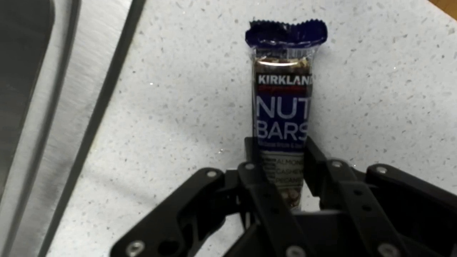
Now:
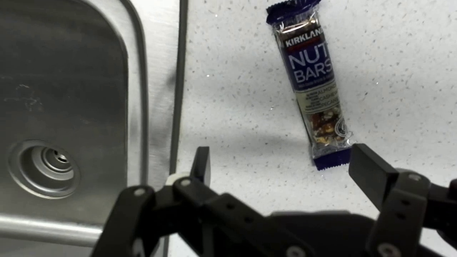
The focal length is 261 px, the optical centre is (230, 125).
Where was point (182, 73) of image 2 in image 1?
[118, 68]
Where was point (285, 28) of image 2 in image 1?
[265, 58]
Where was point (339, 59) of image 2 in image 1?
[318, 121]
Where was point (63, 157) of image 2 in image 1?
out of view
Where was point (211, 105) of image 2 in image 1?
[145, 122]
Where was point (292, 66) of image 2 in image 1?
[257, 112]
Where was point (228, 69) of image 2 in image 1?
[179, 85]
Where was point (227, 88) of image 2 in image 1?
[171, 108]
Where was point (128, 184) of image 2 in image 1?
[7, 185]
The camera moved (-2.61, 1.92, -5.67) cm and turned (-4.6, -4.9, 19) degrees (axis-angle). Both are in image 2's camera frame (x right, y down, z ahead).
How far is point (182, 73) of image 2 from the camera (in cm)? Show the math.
Match in image 1: (118, 68)
Lens distortion: small
With the camera's turn undone = (118, 68) rotated by (4.6, 4.9, -19) degrees = (126, 84)
Shift in x = 126 - 182 = -56 px
Pixels from centre = 126 - 230 = -104 px
Depth = (focal length · move right - pixels from centre · move ahead) / shift = (261 · (-2.61) - (-104) · (-5.67)) / (-56) = (-681.21 - 589.68) / (-56) = -1270.89 / (-56) = 22.7 cm
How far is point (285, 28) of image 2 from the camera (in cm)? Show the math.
Match in image 1: (265, 58)
Lens distortion: small
With the camera's turn undone = (265, 58) rotated by (4.6, 4.9, -19) degrees = (261, 23)
Shift in x = 261 - 285 = -24 px
Pixels from centre = 261 - 230 = 31 px
Depth = (focal length · move right - pixels from centre · move ahead) / shift = (261 · (-2.61) - 31 · (-5.67)) / (-24) = (-681.21 - (-175.77)) / (-24) = -505.44 / (-24) = 21.1 cm
